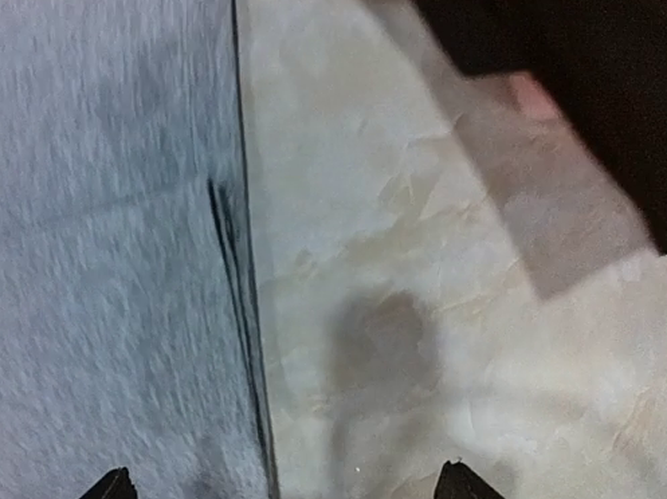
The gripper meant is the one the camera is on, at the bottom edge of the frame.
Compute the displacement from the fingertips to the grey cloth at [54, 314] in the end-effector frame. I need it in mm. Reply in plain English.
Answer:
You'd move 83 millimeters left, 6 millimeters up and 67 millimeters forward.
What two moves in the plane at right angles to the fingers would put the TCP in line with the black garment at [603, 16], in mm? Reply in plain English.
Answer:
Adjust 59 millimeters right and 102 millimeters up.
